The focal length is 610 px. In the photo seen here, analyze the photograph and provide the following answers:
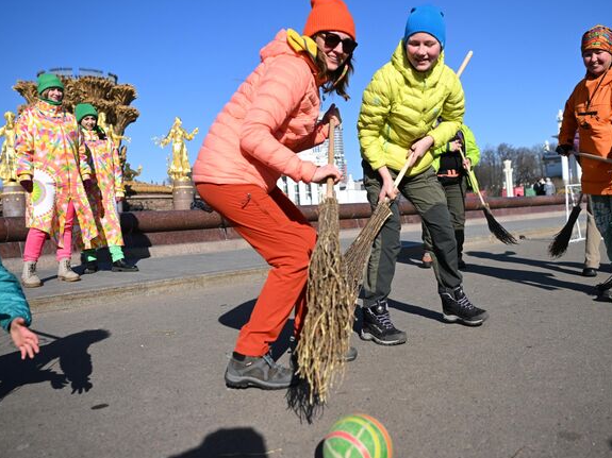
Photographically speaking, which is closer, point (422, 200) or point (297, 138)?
point (297, 138)

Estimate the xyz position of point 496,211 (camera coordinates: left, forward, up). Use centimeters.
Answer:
(-661, 2075, 59)

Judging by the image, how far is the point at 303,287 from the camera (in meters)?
3.19

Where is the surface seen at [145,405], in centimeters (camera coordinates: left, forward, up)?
(79, 301, -87)

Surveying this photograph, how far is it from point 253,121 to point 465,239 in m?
9.00

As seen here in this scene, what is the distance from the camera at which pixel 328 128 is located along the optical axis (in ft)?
11.5

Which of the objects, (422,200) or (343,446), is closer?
(343,446)

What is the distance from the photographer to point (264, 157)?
9.52 ft

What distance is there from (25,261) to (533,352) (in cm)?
566

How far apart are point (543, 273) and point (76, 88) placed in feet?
66.6

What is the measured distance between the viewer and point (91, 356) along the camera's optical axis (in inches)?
160

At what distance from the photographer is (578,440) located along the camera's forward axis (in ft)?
7.44

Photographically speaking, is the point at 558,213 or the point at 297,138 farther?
the point at 558,213

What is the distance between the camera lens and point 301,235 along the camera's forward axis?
3.24m

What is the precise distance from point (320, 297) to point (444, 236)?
1742 millimetres

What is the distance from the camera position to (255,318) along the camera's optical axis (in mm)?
3167

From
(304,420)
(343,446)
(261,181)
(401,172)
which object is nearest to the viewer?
(343,446)

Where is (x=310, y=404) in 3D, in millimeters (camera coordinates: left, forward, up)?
(-20, 2732, -794)

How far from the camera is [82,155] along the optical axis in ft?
24.6

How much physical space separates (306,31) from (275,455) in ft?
6.95

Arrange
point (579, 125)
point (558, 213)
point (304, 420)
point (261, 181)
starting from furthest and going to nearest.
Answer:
point (558, 213) > point (579, 125) > point (261, 181) > point (304, 420)

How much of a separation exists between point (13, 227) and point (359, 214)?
8.12 metres

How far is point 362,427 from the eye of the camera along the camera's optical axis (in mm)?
2128
